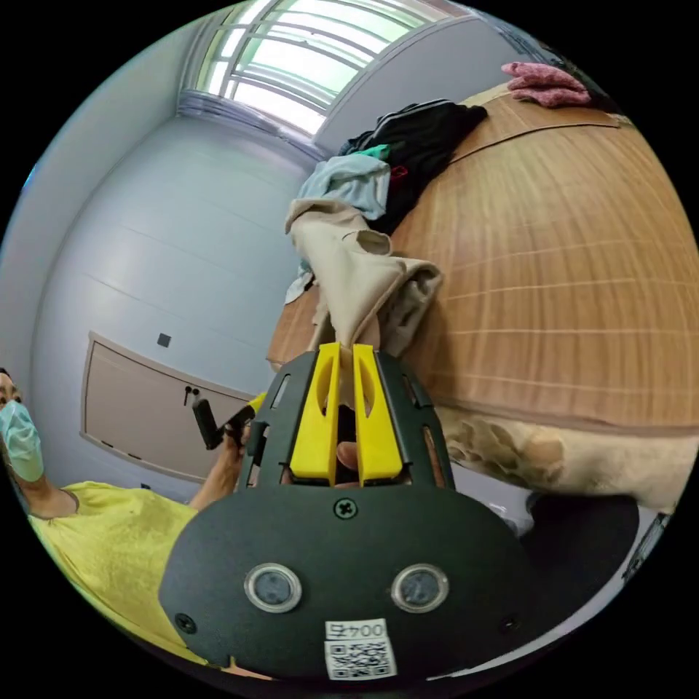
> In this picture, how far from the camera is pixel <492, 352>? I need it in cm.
The depth is 25.8 cm.
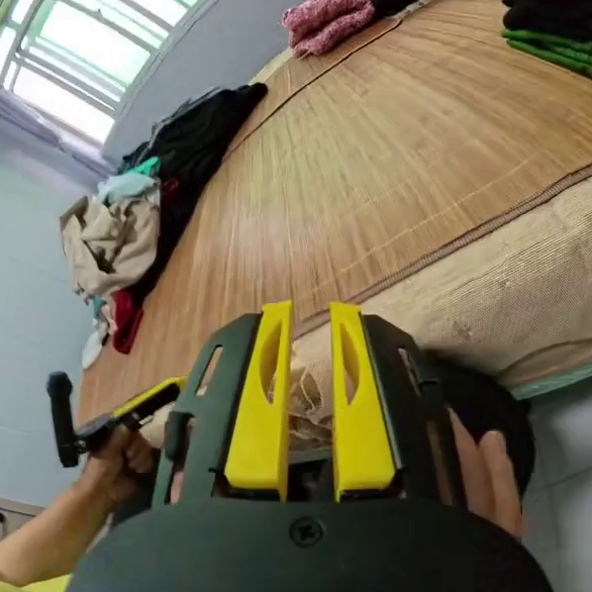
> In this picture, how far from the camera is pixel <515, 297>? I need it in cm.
The depth is 19.7 cm.
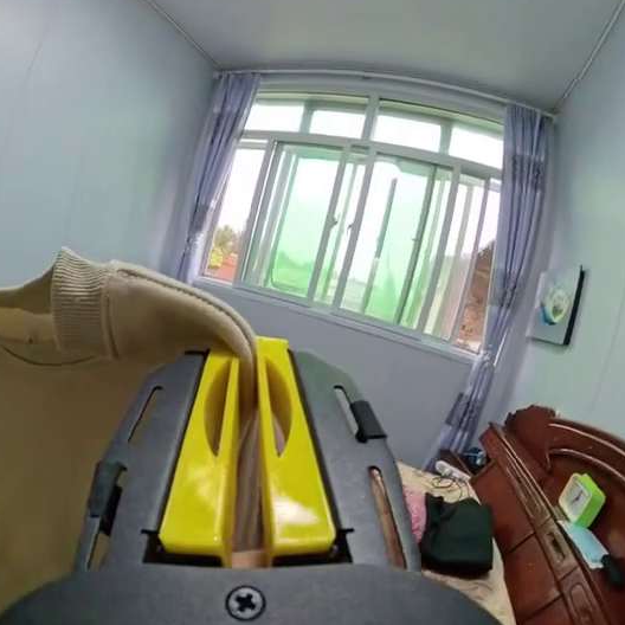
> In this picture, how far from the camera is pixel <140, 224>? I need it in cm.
The depth is 257.5 cm.
